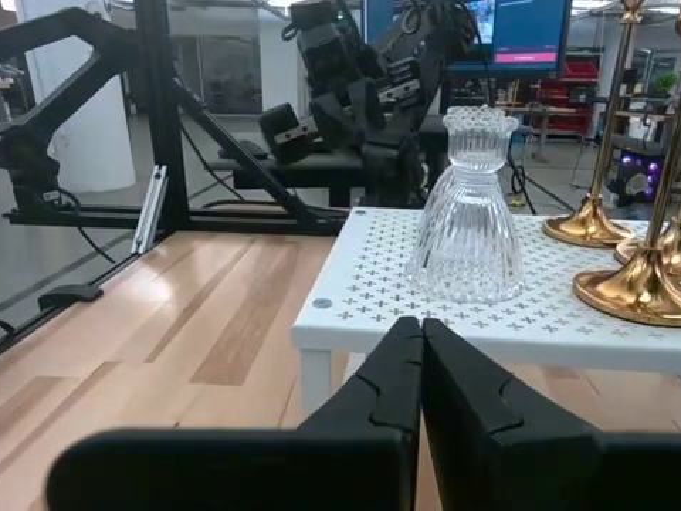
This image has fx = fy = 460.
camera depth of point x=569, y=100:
437.5 cm
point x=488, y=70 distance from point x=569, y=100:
405.3 cm
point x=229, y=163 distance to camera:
85.5 cm
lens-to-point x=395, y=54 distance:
61.2 cm
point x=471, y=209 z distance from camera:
23.9 cm
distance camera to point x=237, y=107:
384.5 cm
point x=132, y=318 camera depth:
50.4 cm
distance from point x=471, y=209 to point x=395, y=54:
44.5 cm
